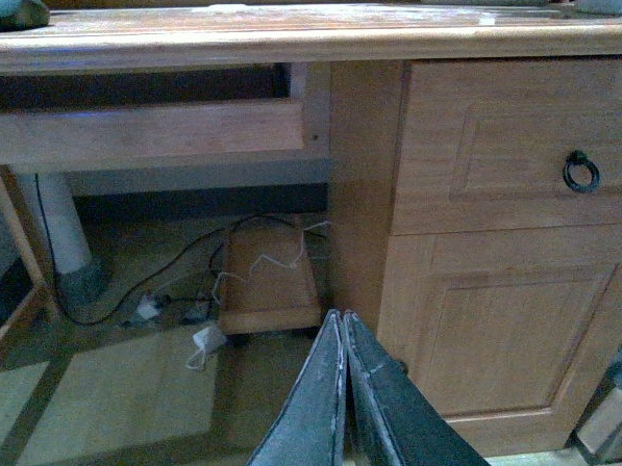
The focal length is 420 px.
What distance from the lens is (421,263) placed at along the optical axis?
52.6cm

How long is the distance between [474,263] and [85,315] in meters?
1.103

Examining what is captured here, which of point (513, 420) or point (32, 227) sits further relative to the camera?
point (32, 227)

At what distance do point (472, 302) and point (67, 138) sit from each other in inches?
20.47

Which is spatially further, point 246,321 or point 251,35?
point 246,321

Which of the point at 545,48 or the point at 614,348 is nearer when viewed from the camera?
the point at 545,48

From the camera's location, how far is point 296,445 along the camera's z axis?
0.062 meters

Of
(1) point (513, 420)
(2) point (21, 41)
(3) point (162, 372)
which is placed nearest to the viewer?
(2) point (21, 41)

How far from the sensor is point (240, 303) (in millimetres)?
1087

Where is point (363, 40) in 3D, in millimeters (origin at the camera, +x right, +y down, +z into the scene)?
(43, -161, 345)

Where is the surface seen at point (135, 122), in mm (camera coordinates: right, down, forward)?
(-151, -96, 355)

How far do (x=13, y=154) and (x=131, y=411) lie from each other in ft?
2.394

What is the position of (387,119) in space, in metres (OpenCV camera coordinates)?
(0.086, -0.129, 0.470)

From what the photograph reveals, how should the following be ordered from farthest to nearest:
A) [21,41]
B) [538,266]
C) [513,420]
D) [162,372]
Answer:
[162,372] → [513,420] → [538,266] → [21,41]

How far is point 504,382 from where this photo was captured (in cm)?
68.0

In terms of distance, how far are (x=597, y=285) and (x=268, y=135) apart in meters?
0.509

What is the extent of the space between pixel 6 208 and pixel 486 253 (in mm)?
1074

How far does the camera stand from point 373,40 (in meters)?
0.346

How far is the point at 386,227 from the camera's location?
1.687ft

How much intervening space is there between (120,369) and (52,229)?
433 millimetres

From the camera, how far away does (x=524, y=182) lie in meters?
0.469

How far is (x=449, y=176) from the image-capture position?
1.495 ft

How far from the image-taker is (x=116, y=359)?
104.2 centimetres
